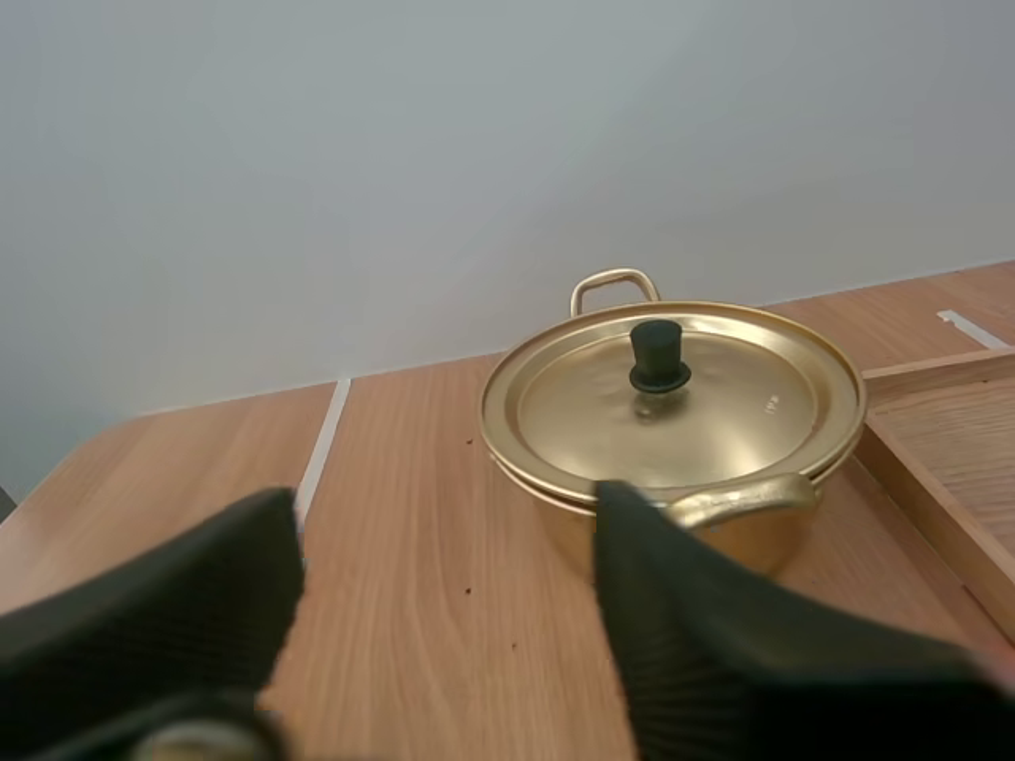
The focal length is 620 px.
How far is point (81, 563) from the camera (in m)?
0.360
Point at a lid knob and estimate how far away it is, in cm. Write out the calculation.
Location: (657, 373)
Edge pixels: (660, 321), (660, 392)
Span in pixels = 392 - 321 = 71 px
Real span: about 3.2 cm
Distance from the camera = focal length * real span / span in pixels = 620 * 3.2 / 71 = 27.9 cm
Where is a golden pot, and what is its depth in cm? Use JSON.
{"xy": [723, 408], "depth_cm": 26.2}
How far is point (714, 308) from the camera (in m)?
0.338
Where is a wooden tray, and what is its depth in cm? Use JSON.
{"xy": [939, 436], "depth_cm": 31.5}
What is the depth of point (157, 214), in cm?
43.0
